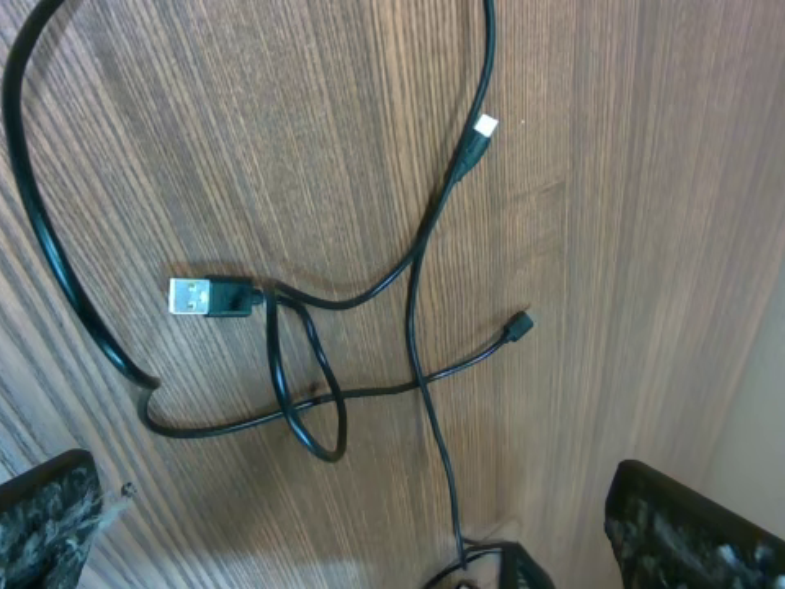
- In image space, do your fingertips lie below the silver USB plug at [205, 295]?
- Yes.
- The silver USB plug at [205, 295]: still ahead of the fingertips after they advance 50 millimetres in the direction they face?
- Yes
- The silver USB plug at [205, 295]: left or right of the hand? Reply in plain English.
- Hmm, left.
